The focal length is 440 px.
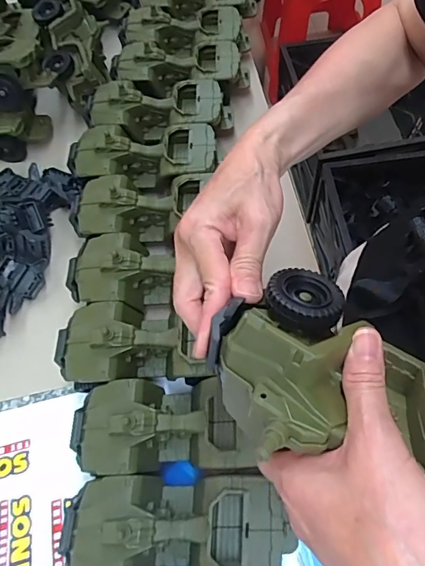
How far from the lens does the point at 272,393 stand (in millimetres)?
229

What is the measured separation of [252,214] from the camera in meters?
0.266

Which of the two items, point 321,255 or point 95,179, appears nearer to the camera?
point 95,179

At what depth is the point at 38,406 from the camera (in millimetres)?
515

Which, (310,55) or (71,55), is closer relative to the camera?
(71,55)

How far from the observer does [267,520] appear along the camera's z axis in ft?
1.297

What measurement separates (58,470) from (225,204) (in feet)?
1.171

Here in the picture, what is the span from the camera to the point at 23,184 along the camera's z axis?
0.594 metres

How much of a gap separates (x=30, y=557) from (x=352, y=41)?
0.540 meters

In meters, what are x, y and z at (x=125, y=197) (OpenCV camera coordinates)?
(-0.095, -0.100, 0.504)

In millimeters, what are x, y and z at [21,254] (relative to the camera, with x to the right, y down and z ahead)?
(-227, -41, 572)

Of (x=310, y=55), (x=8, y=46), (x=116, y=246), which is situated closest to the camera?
(x=116, y=246)

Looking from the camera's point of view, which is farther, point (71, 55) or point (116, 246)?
point (71, 55)

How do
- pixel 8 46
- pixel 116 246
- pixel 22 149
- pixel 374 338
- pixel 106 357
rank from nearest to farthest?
pixel 374 338
pixel 106 357
pixel 116 246
pixel 8 46
pixel 22 149

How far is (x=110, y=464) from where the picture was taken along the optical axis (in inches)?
16.64

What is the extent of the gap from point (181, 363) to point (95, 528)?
145mm

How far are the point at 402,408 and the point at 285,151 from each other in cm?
18.0

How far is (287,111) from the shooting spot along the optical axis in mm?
300

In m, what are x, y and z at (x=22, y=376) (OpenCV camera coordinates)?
(-0.200, 0.095, 0.526)

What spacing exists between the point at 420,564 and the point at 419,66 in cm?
35.0

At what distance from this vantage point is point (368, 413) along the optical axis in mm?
206

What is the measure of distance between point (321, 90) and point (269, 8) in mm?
1365

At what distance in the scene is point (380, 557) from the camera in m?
0.178
